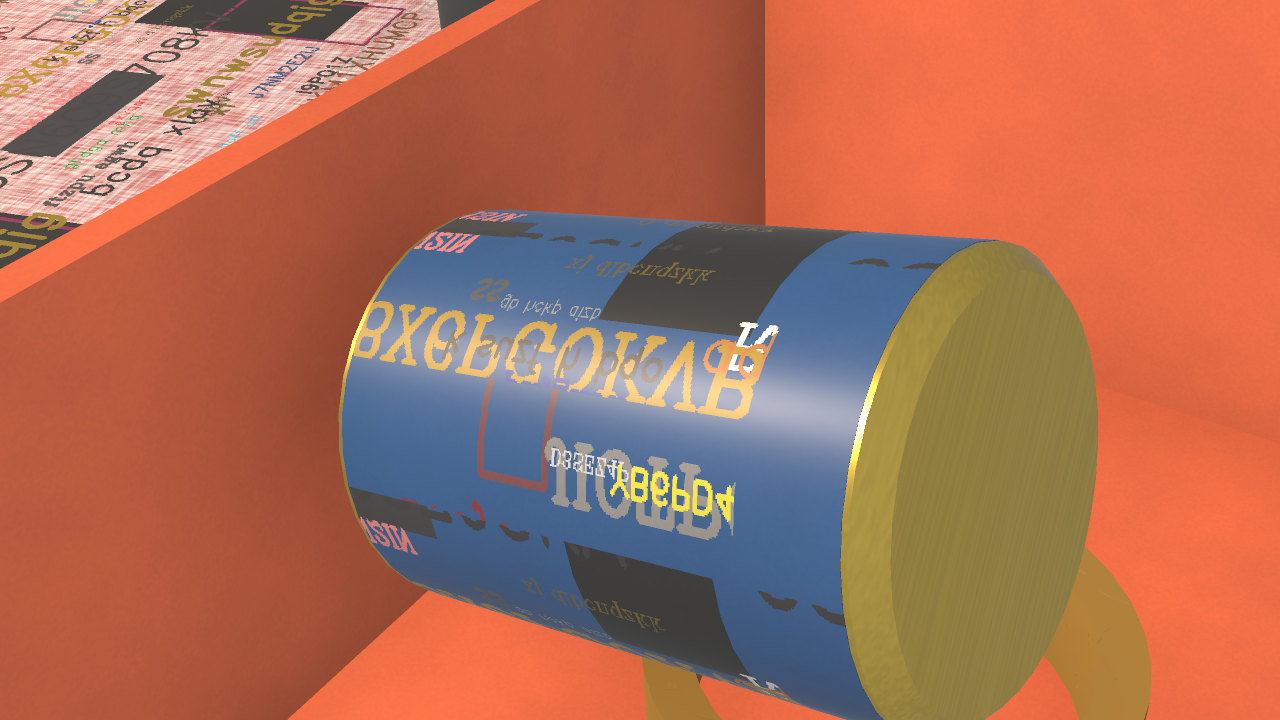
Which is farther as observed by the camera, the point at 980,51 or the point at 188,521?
the point at 980,51

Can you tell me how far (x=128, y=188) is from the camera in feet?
1.62

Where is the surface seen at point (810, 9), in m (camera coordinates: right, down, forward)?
(0.043, -0.088, 0.366)

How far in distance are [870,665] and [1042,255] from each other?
0.20 metres

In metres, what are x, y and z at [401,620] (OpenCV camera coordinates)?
(-0.052, 0.057, 0.319)

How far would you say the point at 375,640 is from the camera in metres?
0.31

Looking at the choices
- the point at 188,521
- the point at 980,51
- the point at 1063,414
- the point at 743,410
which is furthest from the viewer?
the point at 980,51

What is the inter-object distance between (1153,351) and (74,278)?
9.95 inches

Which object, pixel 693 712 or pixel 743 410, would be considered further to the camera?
pixel 693 712

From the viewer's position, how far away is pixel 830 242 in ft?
0.71

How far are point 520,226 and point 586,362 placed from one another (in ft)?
0.15

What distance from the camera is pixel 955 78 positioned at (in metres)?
0.35

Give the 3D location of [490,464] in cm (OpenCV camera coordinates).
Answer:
(-2.3, 1.6, 22.8)

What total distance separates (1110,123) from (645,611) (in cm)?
18.4

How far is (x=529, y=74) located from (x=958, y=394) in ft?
0.45

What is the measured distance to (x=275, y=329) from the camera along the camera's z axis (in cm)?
26.1

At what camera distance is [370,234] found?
0.27 m

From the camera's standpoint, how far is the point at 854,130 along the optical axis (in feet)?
1.24

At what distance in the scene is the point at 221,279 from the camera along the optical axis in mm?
246

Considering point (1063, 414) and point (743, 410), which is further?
point (1063, 414)

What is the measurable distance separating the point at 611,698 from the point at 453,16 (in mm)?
336

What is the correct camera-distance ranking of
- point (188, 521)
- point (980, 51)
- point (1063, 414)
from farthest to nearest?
point (980, 51) → point (188, 521) → point (1063, 414)

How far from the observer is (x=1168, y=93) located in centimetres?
32.3
